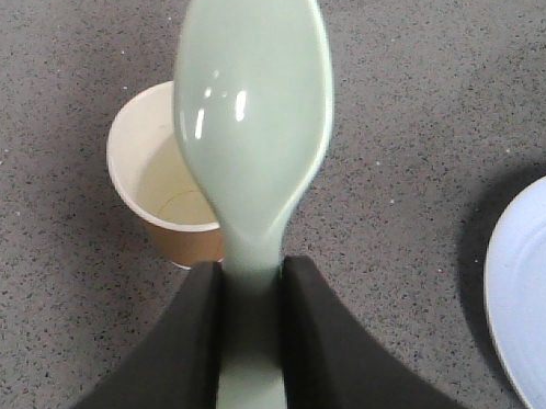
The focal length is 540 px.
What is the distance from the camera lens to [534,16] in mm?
502

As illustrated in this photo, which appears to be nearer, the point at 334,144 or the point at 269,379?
the point at 269,379

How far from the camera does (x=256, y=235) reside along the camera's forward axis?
11.1cm

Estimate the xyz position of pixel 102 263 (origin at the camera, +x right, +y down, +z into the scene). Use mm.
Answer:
(-117, 40, 372)

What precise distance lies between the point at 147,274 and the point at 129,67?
17.5 cm

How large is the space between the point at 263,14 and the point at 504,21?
1.523 feet

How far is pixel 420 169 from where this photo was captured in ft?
1.399

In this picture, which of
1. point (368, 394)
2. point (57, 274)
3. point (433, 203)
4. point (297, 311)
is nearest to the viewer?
point (368, 394)

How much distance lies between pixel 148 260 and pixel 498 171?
0.904 feet

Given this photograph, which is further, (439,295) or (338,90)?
(338,90)

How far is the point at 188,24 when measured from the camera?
0.352 feet

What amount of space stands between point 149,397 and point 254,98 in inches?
2.42

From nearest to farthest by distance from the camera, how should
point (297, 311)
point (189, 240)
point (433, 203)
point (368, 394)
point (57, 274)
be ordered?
1. point (368, 394)
2. point (297, 311)
3. point (189, 240)
4. point (57, 274)
5. point (433, 203)

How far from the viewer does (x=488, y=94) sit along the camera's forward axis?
0.462 meters

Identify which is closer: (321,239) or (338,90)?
(321,239)

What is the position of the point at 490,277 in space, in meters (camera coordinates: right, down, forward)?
(0.141, 0.047, 0.367)

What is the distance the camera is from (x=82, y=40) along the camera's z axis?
1.440ft

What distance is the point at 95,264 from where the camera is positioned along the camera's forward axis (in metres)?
0.371

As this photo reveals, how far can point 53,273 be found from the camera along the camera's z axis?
1.202 feet

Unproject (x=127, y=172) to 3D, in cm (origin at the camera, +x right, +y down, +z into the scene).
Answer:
(-7.7, -1.7, 28.4)

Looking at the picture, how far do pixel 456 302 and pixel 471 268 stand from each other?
29mm

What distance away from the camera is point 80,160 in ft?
1.308

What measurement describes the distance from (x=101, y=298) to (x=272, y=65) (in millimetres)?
294
